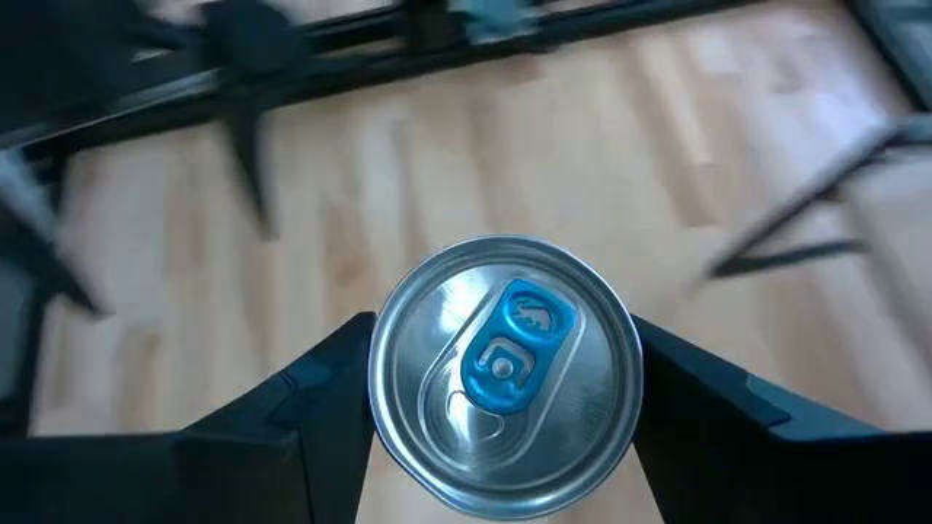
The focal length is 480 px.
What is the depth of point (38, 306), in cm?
39.3
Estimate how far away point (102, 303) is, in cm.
38.8
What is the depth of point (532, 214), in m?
0.38
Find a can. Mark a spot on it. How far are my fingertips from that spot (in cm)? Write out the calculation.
Where the fingertips would meet: at (511, 341), depth ≈ 10.9 cm
Can: at (506, 363), depth ≈ 8.8 cm
Ahead = object depth − fingertip depth = 8.8 − 10.9 = -2.1 cm
Right of the fingertips ≈ -0.3 cm
Down from the fingertips ≈ 0.1 cm
Straight-line distance = √(ahead² + right² + down²) = √((-2.1)² + (-0.3)² + 0.1²) = 2.1 cm
